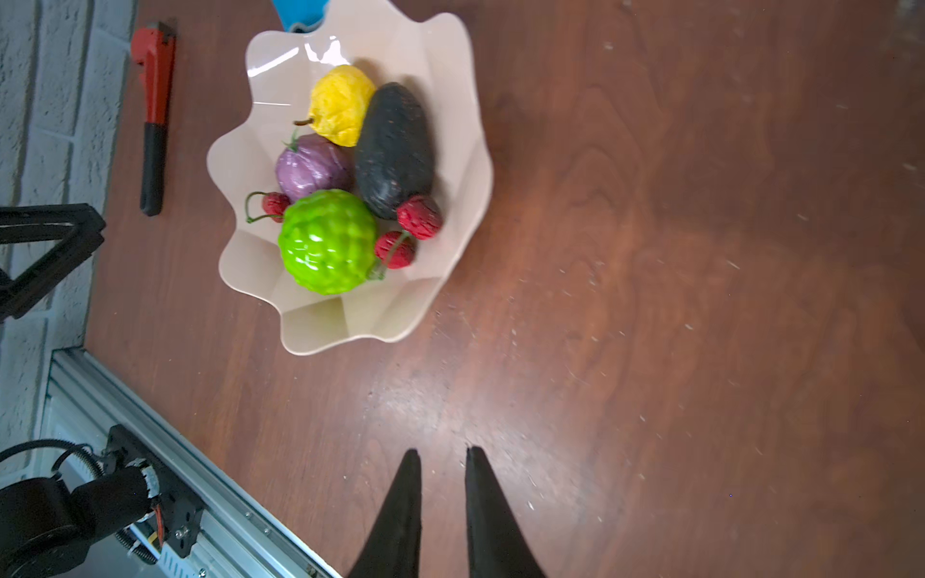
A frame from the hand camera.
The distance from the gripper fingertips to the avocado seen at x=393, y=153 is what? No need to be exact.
19 cm

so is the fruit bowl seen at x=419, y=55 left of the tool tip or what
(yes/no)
yes

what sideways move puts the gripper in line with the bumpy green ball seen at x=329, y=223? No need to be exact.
left by 8 cm

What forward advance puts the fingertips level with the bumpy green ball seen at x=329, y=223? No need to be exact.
16 cm

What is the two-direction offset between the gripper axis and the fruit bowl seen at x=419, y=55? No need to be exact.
left by 1 cm; up by 12 cm

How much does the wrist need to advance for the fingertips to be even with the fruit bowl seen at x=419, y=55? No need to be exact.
22 cm

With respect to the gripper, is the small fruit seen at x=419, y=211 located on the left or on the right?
left

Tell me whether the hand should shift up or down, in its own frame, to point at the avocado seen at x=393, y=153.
up

